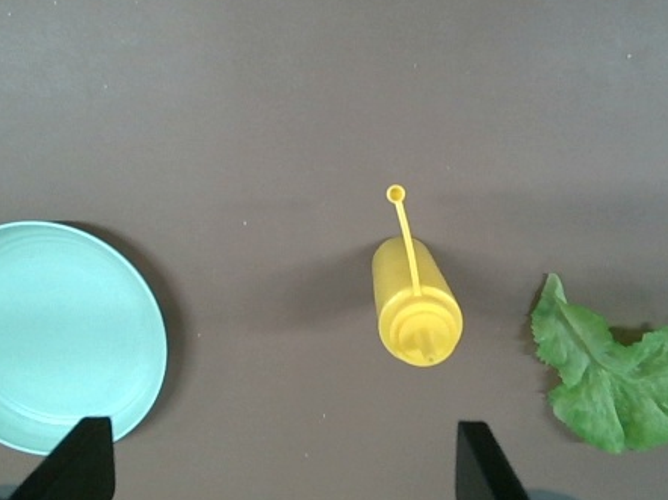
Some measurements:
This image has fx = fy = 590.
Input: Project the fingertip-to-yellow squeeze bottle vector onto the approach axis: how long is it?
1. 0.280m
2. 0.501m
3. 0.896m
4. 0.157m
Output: 4. 0.157m
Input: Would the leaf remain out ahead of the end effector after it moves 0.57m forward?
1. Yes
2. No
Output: 2. No
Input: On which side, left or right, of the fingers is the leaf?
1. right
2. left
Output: 1. right
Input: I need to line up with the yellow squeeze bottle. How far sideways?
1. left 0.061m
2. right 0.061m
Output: 2. right 0.061m
